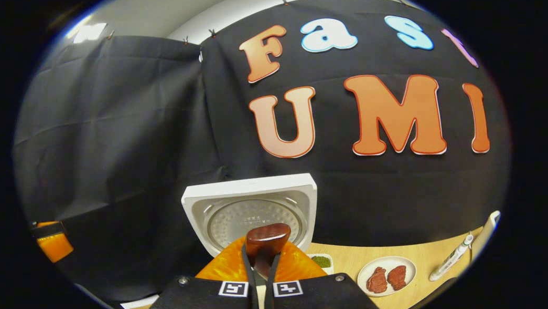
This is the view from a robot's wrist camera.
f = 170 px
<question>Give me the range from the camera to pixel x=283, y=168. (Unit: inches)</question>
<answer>approximately 29.0 in</answer>
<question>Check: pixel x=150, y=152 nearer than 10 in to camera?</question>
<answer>no</answer>
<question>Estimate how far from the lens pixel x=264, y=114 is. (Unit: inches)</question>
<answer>approximately 28.7 in</answer>
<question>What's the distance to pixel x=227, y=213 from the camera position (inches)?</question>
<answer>approximately 10.0 in</answer>
